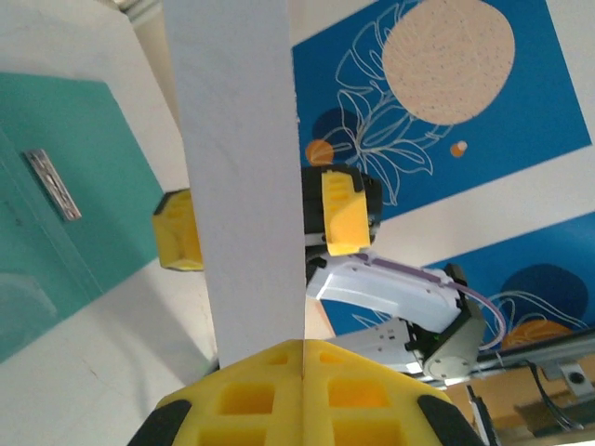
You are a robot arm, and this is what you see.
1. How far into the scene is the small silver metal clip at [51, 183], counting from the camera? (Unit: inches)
18.1
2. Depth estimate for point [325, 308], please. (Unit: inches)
34.5
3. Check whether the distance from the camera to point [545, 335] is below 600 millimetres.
Nope
